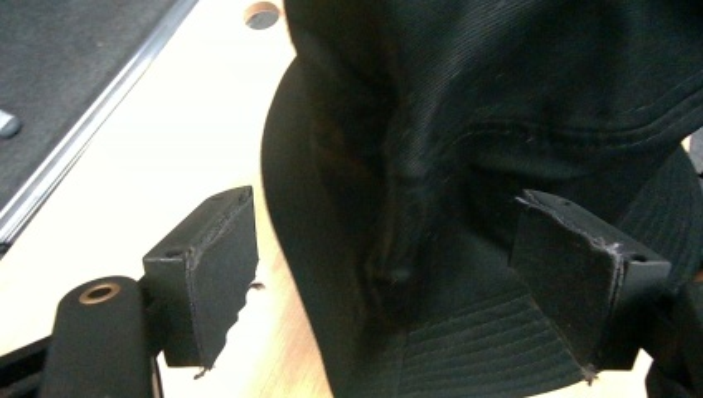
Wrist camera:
Next, the distance between the point at (105, 77) and the point at (60, 161). Report lengths in m. Leave out the unit.
0.324

From this vantage point, how far off is the point at (90, 85) in m? Leave out the unit.
1.197

What is the distance between the camera and the point at (33, 148) in m? Leave out the unit.
1.111

Give me the depth of the point at (2, 191). Report lengths in m. Leave out the unit.
1.059

